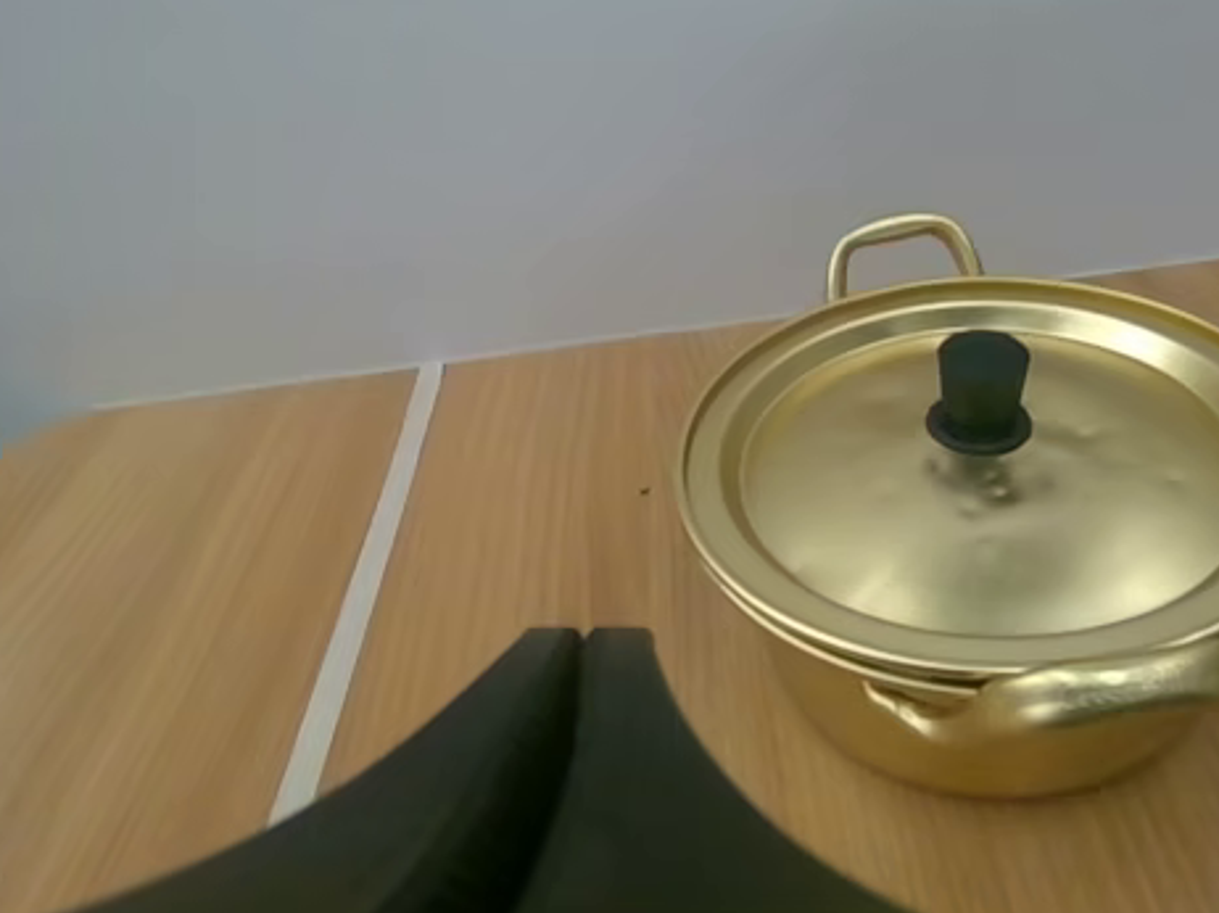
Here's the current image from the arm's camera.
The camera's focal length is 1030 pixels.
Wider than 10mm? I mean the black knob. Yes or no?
Yes.
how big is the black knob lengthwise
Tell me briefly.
32mm.
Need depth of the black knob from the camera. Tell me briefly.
About 260mm from the camera.
